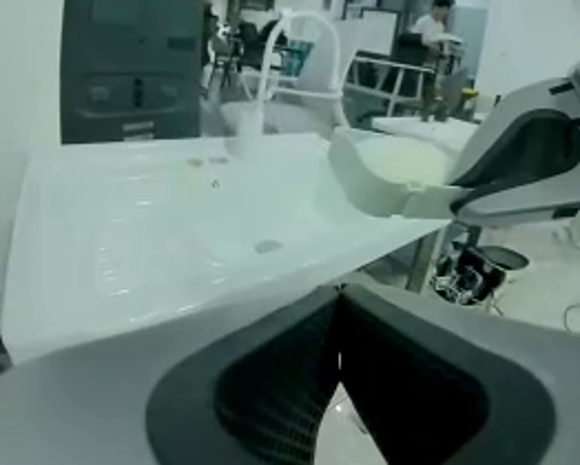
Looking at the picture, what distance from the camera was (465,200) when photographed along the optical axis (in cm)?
19.2

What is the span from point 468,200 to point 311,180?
2.122 ft

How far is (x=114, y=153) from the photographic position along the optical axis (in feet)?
2.05

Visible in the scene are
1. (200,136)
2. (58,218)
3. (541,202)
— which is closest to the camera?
(541,202)

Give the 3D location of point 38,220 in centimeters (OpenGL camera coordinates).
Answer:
(-34.6, -0.5, -43.1)

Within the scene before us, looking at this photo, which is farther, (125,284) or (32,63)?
(32,63)

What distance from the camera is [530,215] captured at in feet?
0.58

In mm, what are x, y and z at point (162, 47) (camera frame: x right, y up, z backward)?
(-408, 529, -891)

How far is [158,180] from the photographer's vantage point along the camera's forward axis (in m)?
0.64

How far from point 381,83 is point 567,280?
2349 mm

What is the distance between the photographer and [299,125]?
119.2 centimetres

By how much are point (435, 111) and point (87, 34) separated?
62.70 inches

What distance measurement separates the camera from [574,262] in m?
1.92

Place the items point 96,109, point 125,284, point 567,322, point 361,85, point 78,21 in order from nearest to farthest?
point 125,284
point 78,21
point 96,109
point 567,322
point 361,85

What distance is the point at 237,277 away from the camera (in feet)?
1.30

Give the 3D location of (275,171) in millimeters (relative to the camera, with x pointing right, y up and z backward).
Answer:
(-35, 137, -769)

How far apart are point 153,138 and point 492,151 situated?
1040 millimetres

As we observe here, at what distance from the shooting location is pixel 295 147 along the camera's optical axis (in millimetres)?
850

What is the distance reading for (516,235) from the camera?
222.2 centimetres

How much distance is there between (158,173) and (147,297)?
1.160 feet

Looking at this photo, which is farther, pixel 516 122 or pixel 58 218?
pixel 58 218

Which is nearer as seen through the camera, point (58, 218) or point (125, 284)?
point (125, 284)

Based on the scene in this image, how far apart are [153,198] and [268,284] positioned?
1.132 ft
